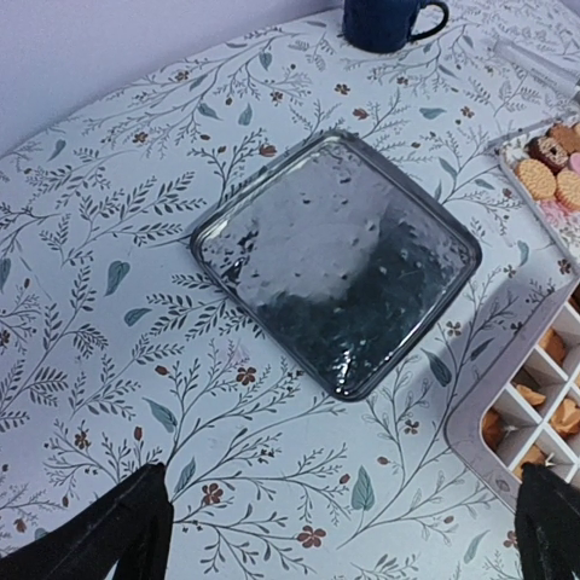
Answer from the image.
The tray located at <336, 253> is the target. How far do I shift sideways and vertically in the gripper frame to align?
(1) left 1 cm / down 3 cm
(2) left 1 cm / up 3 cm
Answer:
(1)
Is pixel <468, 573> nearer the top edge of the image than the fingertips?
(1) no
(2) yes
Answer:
(1)
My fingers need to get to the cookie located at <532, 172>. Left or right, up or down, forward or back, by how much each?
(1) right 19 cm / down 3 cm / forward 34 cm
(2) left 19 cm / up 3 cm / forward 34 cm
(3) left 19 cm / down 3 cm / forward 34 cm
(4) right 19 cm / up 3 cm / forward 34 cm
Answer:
(4)
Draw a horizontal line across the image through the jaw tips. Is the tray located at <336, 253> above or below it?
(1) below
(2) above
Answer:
(2)
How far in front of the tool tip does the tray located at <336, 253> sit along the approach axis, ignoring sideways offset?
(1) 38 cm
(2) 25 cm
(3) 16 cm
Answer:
(2)
